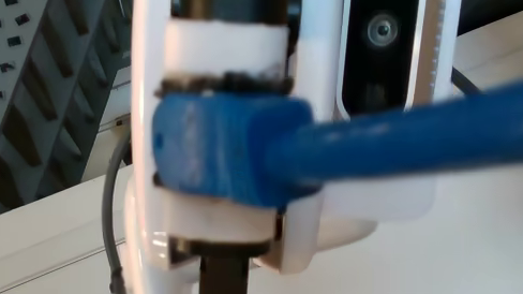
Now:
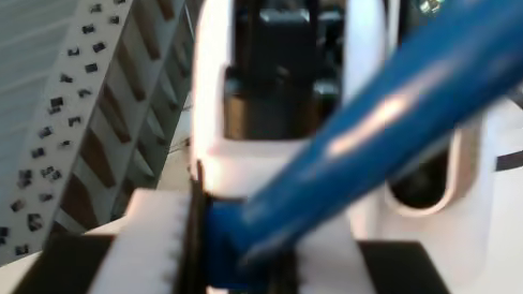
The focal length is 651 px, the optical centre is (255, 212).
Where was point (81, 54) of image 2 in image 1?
[3, 26]
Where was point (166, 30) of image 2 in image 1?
[94, 5]
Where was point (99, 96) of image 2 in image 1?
[22, 70]
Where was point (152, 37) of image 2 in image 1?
[80, 11]
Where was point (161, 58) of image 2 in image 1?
[89, 33]
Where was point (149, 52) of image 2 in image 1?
[76, 26]
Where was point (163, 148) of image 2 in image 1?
[92, 127]
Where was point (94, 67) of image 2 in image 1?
[17, 40]
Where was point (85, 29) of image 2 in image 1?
[7, 0]
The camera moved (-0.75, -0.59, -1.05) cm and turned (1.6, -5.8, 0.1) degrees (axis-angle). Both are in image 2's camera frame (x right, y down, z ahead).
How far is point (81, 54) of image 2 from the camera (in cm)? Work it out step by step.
Same point in image 1: (3, 26)
Lens distortion: small
With the camera's turn undone = (3, 26) rotated by (-1.6, 5.8, -0.1) degrees = (77, 52)
Disparity in x = 77 − 81 = -4 px, too small to triangulate
Estimated depth ≈ 306.2 cm
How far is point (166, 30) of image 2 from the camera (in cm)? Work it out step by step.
Same point in image 1: (94, 5)
Lens distortion: small
With the camera's turn undone = (94, 5) rotated by (-1.6, 5.8, -0.1) degrees = (163, 29)
Disparity in x = 163 − 166 = -3 px, too small to triangulate
Estimated depth ≈ 394.8 cm
